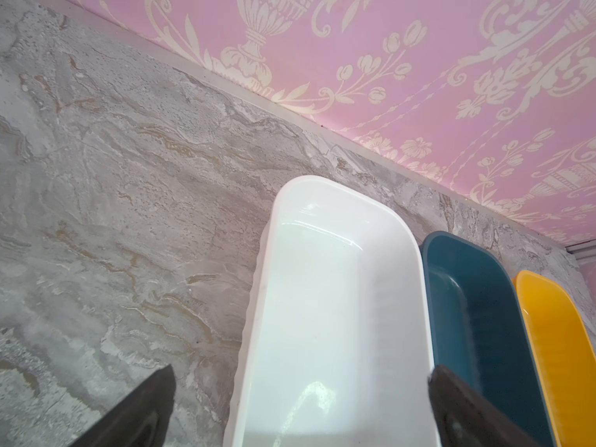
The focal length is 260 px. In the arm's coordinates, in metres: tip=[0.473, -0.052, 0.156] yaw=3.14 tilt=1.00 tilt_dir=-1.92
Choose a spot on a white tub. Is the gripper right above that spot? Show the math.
White tub: at (329, 406)
Spot straight below the gripper: (238, 377)
Error right in the picture ≈ 0.102 m
Error up in the picture ≈ -0.025 m
Picture right, in the arm's axes = (cos(yaw), sin(yaw)) = (cos(3.14), sin(3.14)) = (-1.000, 0.002)
Picture up, in the arm's axes = (-sin(yaw), cos(yaw)) = (-0.002, -1.000)
Move = error right × picture right + error up × picture up = 0.102 × (-1.000, 0.002) + (-0.025) × (-0.002, -1.000) = (-0.102, 0.025) m
Goal = tip + move = (0.473, -0.052) + (-0.102, 0.025) = (0.371, -0.027) m
Distance to move = √((-0.102)² + 0.025²) = 0.105 m
Lined up (within 0.02 m)? 0.105 ≥ 0.02, so no
